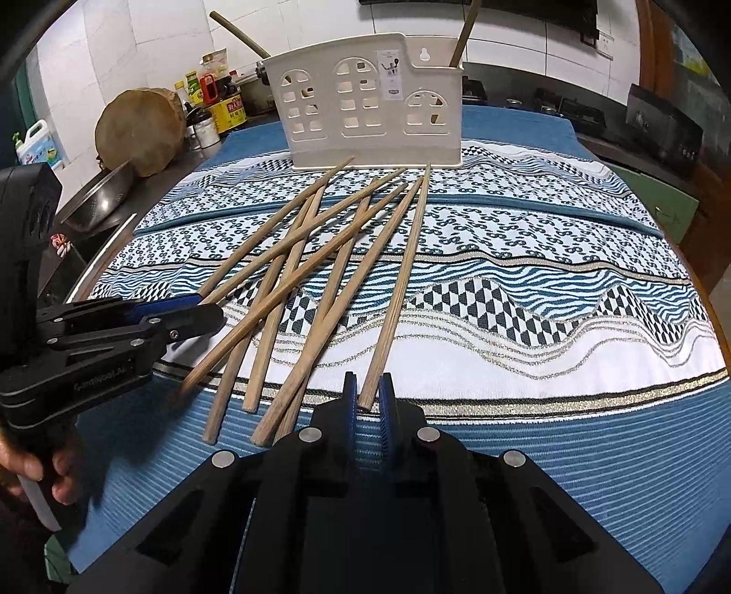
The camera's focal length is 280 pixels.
Question: Where along the depth axis is the spot at pixel <444, 458>, counting from the camera?
Answer: Somewhere near 6.6 centimetres.

Question: Estimate the extra distance from the camera to the spot at pixel <552, 194> compared with the spot at pixel <173, 466>.
Answer: Something like 9.1 centimetres.

Question: Figure out the depth difference between the spot at pixel <399, 203> and the closer spot at pixel <307, 338>
Answer: Depth difference is 7.2 centimetres.

Question: Estimate the distance between the camera and the spot at pixel <224, 258>.
Answer: The depth is 21.2 centimetres.

Question: What is the distance between the camera and the spot at pixel <484, 471>?
Answer: Maybe 6.4 centimetres.

